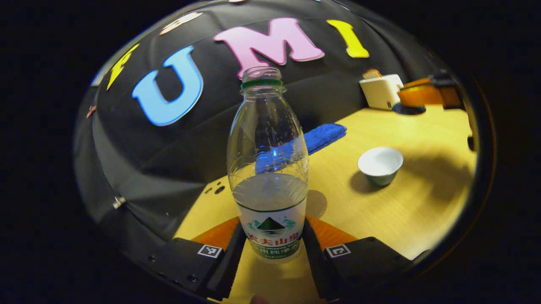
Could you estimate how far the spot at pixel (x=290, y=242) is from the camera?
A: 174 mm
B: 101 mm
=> B
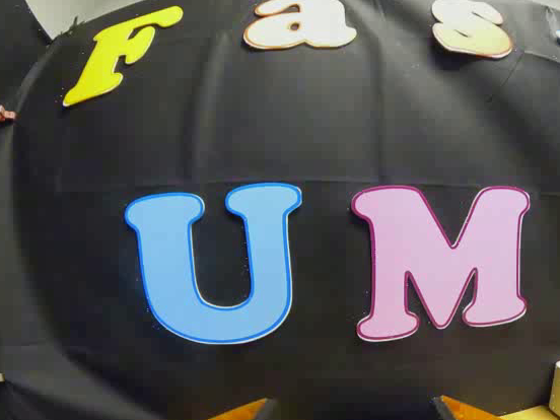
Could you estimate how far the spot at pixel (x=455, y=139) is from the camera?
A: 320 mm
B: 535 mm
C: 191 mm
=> B
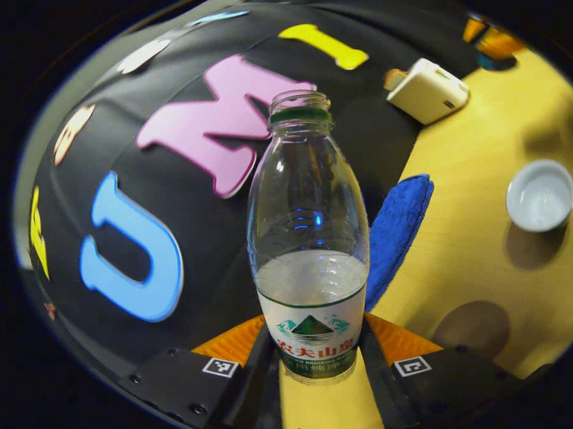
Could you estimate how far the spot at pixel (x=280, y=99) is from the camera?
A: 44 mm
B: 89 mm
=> B
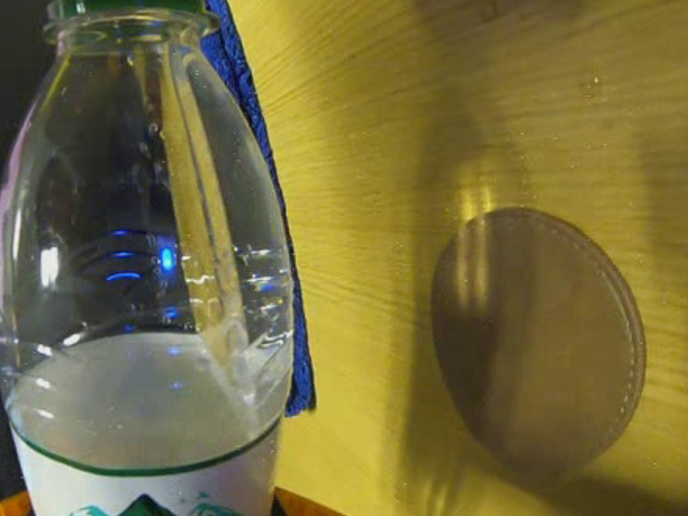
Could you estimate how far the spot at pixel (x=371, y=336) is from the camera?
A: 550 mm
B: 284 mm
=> B
